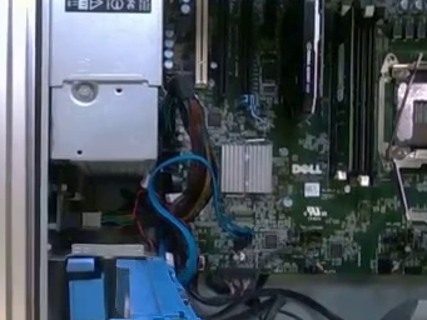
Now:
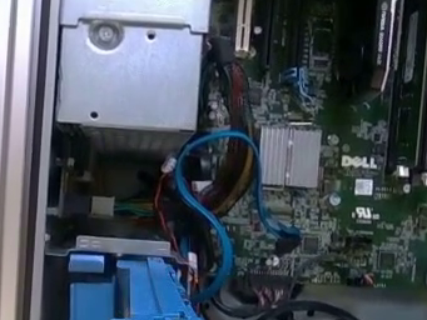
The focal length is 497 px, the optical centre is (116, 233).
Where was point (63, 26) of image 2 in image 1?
[51, 87]
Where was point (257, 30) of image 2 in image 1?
[213, 65]
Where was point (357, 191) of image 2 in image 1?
[307, 194]
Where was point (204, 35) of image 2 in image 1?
[159, 86]
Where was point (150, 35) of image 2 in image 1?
[118, 90]
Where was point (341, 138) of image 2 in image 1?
[290, 149]
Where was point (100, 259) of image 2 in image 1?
[91, 261]
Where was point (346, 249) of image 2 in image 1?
[300, 242]
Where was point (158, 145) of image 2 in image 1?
[133, 169]
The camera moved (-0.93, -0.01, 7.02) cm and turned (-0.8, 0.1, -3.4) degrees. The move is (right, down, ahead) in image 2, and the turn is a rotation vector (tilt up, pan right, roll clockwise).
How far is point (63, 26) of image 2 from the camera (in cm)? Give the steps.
In image 1: (51, 87)
Lens distortion: small
With the camera's turn undone = (51, 87) rotated by (0.8, -0.1, 3.4) degrees = (59, 76)
Parallax in y = 76 − 26 = 50 px
Pixels from centre = 76 − 233 = -157 px
Depth = (focal length × move down − pixels from centre × move ahead) ÷ parallax = (497 × (-0.01) − (-157) × 7.02) ÷ 50 = (-4.97 − (-1102.14)) ÷ 50 = 1097.17 ÷ 50 = 21.9 cm
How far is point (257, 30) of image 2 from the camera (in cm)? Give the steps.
In image 1: (213, 65)
Lens distortion: small
With the camera's turn undone = (213, 65) rotated by (0.8, -0.1, 3.4) degrees = (223, 63)
Parallax in x = 223 − 257 = -34 px
Pixels from centre = 223 − 116 = 107 px
Depth = (focal length × move right − pixels from centre × move ahead) ÷ parallax = (497 × (-0.93) − 107 × 7.02) ÷ (-34) = (-462.21 − 751.14) ÷ (-34) = -1213.35 ÷ (-34) = 35.7 cm
